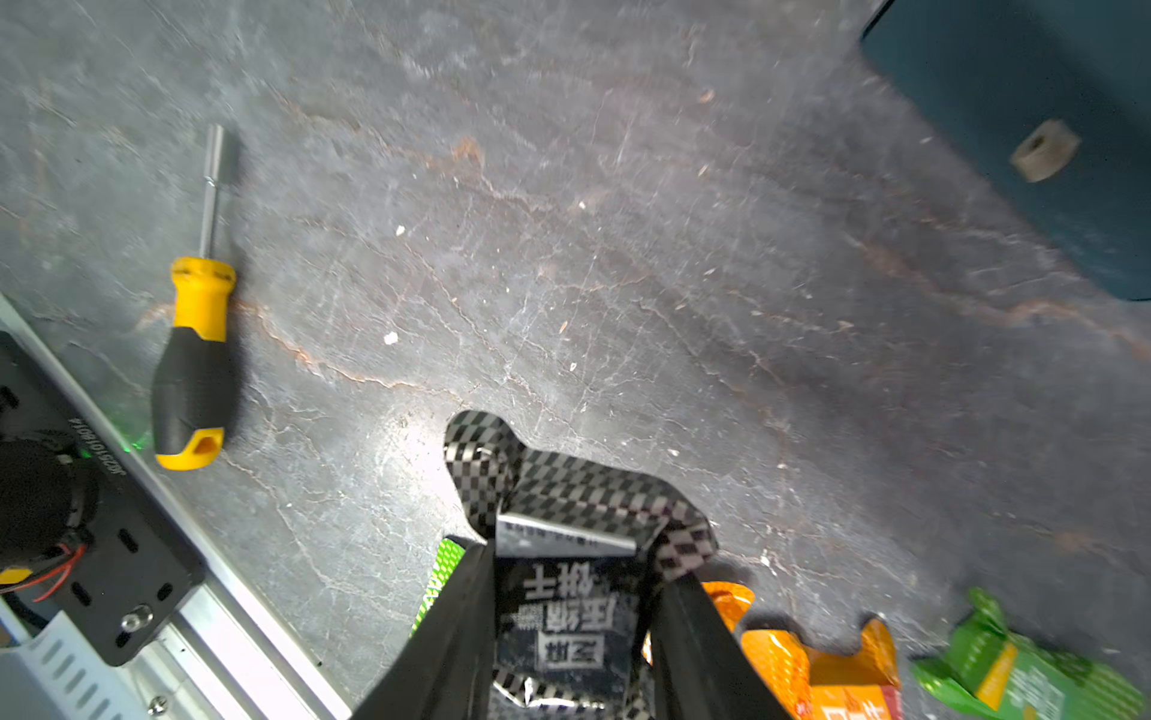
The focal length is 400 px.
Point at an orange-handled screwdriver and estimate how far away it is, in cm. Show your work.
Pixel: (193, 386)
Endpoints: (188, 469), (210, 126)
Span in pixels = √((210 - 188)² + (469 - 126)²) = 344 px
Actual span ≈ 18.3 cm
Distance = focal length × actual span / span in pixels = 400 × 18.3 / 344 = 21.3 cm
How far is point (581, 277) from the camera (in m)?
0.232
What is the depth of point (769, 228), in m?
0.226
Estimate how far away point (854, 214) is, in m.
0.224
